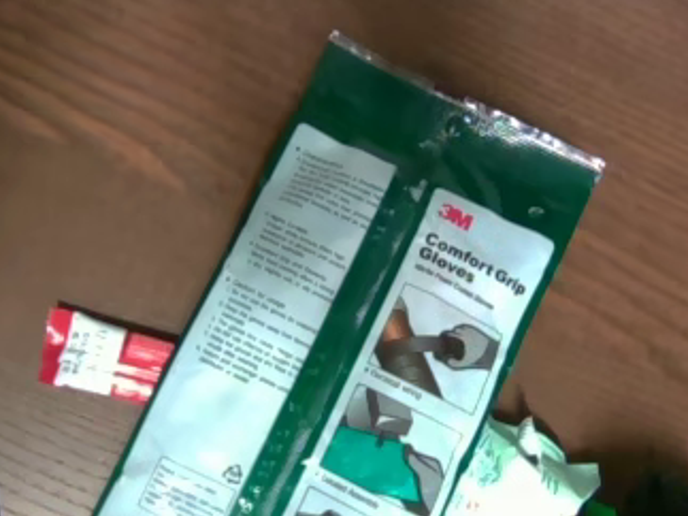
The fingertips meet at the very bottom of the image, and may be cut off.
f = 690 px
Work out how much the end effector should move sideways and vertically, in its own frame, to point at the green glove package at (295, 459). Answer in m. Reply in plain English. To center the green glove package at (295, 459) on the tool axis, the gripper moves 0.003 m to the left and 0.132 m down.
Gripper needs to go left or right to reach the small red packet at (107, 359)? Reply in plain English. Horizontally, the small red packet at (107, 359) is offset from the gripper to the left.
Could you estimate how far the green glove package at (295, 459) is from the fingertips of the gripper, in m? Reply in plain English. The straight-line distance between the gripper tips and the green glove package at (295, 459) is 0.202 m.
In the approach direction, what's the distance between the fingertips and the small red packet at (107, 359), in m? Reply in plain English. For the fingertips to be even with the small red packet at (107, 359), the arm must advance 0.179 m.
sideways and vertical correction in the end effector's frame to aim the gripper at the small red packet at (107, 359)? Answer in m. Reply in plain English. To line the gripper up with the small red packet at (107, 359) in its own frame, it should move 0.085 m to the left and 0.100 m down.
